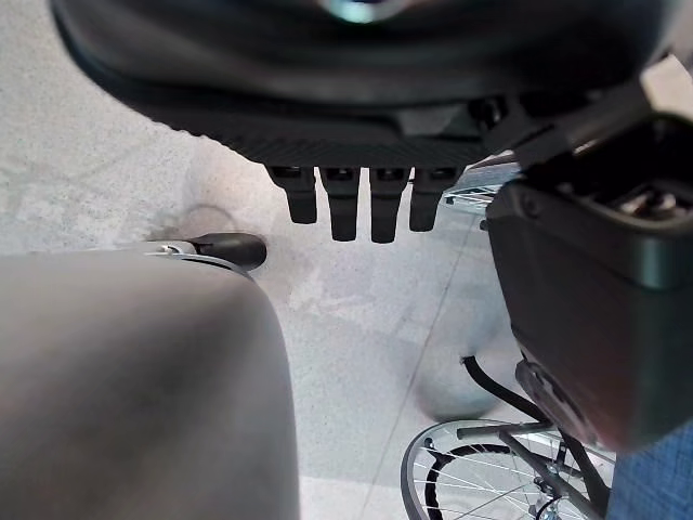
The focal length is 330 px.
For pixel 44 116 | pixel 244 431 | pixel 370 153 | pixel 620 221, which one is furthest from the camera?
pixel 44 116

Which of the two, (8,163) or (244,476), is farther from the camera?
(8,163)

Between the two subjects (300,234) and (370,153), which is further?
(300,234)

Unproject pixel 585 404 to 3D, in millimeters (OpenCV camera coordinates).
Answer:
(48, 29, 71)

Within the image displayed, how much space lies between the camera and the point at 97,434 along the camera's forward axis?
101mm

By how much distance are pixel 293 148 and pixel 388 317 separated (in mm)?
622

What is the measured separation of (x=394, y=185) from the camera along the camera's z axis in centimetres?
12.7

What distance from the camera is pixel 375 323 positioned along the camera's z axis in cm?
67.2

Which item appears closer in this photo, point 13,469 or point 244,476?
point 13,469

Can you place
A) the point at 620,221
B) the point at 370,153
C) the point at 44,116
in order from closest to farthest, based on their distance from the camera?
the point at 620,221
the point at 370,153
the point at 44,116

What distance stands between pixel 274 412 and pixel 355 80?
117mm

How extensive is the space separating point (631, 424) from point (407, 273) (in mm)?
598

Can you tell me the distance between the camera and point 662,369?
54mm

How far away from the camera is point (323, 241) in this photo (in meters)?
0.615

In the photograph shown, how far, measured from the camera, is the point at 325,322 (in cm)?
65.4

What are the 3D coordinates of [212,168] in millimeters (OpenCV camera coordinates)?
(-255, -175, 561)

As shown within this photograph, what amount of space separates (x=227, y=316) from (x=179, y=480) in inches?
2.25

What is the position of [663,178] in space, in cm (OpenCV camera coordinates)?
(4.5, -1.4, 4.9)

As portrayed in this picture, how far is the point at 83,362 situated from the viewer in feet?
0.382

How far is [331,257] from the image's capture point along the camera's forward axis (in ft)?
2.051

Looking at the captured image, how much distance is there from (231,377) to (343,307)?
533 mm

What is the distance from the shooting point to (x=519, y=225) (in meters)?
0.064

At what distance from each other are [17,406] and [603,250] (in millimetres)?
152
